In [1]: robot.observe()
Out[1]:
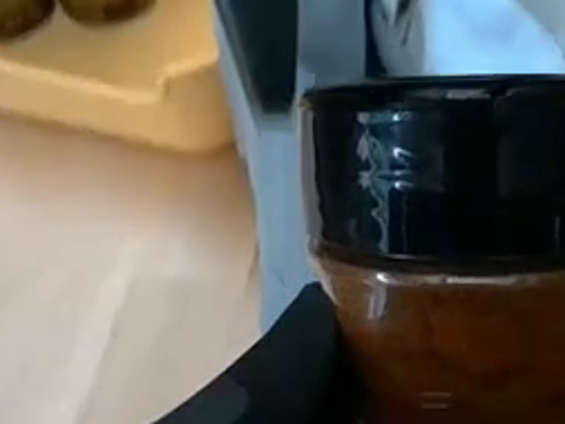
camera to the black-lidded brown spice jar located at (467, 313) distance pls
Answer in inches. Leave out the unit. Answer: 3.1
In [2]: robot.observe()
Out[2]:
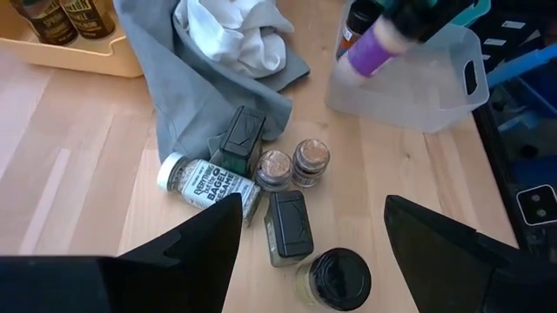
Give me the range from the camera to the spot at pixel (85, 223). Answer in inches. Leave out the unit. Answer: 11.9
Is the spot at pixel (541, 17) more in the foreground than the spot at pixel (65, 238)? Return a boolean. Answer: False
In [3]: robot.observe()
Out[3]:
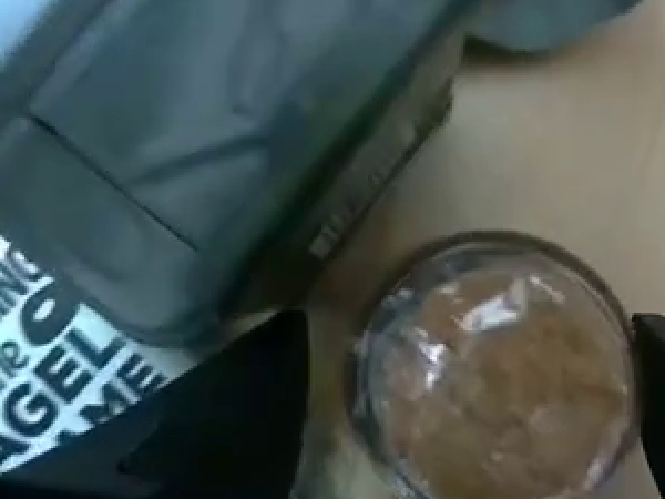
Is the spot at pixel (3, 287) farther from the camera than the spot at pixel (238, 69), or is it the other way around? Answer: spot at pixel (3, 287)
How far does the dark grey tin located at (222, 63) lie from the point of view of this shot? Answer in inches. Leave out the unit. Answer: 2.6
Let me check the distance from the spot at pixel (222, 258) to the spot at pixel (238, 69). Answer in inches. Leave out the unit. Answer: 0.7
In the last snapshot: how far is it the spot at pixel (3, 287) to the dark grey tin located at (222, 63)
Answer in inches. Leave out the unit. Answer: 2.3
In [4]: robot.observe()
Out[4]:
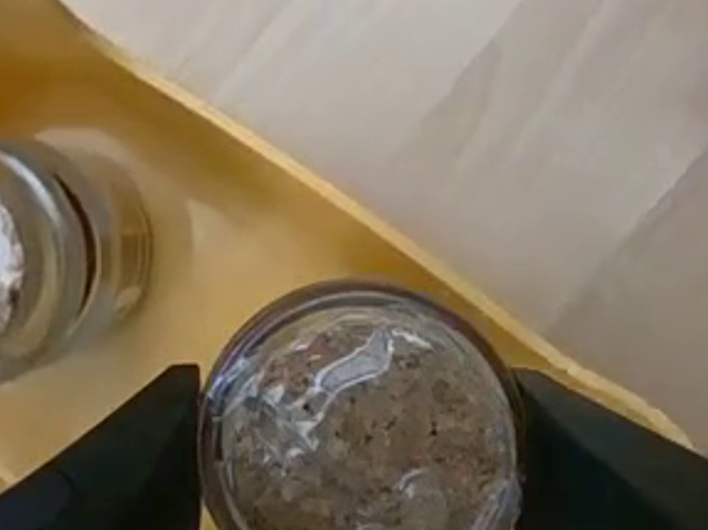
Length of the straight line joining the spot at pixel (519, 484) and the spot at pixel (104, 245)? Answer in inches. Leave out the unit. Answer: 3.1
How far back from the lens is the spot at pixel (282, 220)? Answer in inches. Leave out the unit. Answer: 6.5
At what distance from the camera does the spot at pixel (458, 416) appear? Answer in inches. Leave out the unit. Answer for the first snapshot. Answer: 3.3
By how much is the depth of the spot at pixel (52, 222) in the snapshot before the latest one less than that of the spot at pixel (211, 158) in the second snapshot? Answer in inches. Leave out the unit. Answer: 9.8
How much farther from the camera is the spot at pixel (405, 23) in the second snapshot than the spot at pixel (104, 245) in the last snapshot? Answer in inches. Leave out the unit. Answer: 5.6
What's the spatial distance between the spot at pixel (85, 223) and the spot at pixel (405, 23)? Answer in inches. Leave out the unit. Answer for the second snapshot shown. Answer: 15.4
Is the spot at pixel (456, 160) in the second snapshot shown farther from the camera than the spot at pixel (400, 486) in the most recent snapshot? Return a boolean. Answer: True
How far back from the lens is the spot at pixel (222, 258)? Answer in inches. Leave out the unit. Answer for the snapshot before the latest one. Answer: 2.5
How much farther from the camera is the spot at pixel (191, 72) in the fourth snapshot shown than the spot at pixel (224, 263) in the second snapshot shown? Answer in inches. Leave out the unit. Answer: 3.1
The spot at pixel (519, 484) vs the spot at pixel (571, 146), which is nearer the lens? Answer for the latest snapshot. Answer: spot at pixel (519, 484)
